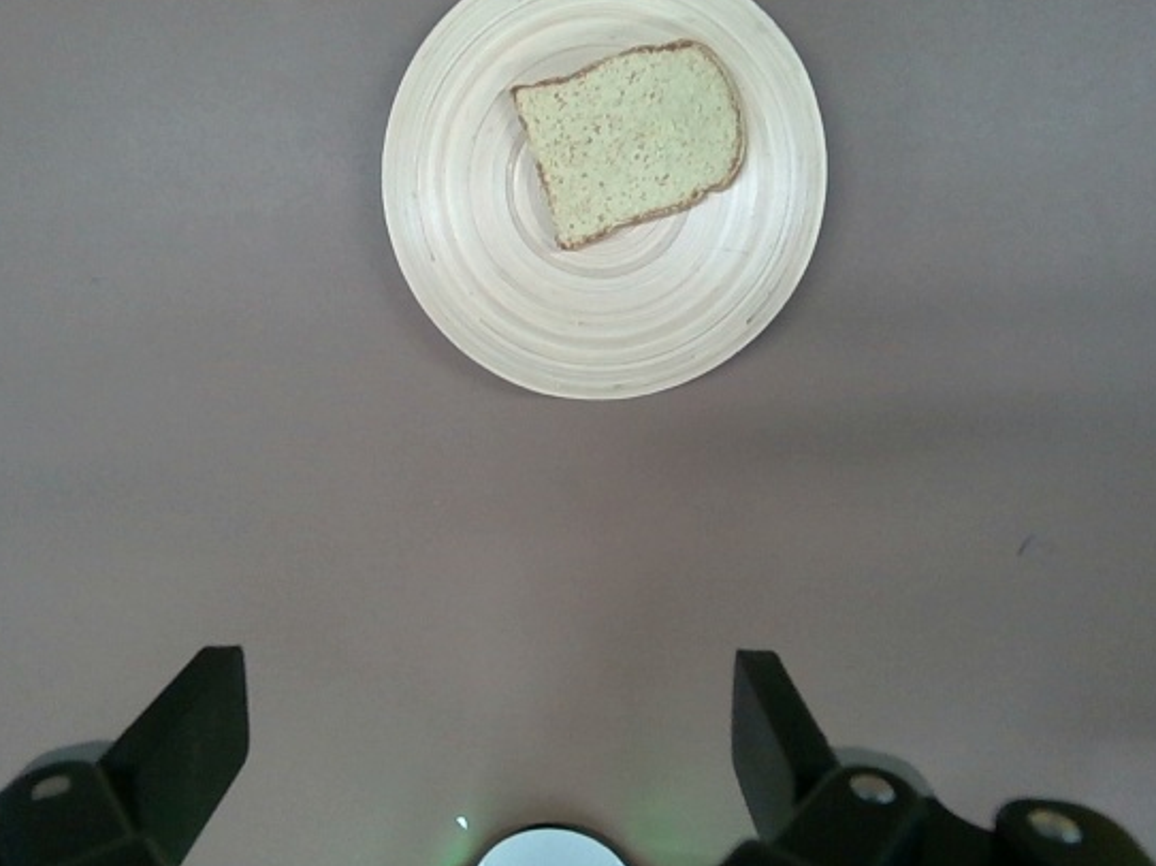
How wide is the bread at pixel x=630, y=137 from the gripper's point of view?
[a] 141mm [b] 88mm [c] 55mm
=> [a]
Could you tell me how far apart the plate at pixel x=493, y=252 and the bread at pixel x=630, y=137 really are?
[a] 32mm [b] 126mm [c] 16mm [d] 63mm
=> [b]
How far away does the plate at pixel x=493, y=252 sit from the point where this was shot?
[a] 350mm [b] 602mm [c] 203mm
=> [b]
